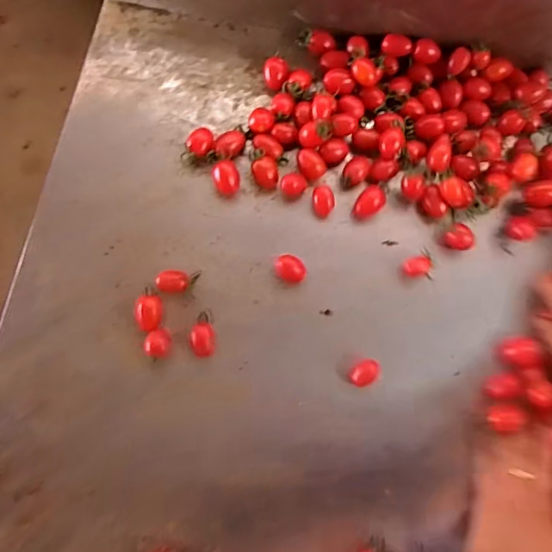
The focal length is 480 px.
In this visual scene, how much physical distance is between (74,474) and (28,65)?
1.18 m

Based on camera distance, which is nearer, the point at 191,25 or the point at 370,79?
the point at 370,79

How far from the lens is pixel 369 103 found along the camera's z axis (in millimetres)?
537

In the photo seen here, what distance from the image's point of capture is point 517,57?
1.721 feet

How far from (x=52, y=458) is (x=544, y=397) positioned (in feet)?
1.58

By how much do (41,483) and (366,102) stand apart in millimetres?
510

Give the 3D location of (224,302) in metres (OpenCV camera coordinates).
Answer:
(-0.052, 0.024, 0.534)

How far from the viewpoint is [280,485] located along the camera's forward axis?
518mm

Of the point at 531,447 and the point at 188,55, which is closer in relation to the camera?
the point at 531,447

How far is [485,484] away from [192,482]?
282 mm

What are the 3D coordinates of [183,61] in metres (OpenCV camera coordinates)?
(-0.110, -0.261, 0.564)

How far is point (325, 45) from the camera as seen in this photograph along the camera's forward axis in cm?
55.1

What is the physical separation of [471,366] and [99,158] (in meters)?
0.47

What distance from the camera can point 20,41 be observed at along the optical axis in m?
1.30

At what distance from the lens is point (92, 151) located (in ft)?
1.82

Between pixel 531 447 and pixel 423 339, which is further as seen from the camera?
pixel 423 339

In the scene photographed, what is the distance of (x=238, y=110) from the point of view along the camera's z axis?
55.8 cm

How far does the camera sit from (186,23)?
1.875 feet

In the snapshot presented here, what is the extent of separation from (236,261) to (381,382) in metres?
0.20

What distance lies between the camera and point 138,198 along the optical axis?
55.0 centimetres

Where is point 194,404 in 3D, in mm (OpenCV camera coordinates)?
(-79, 124, 528)
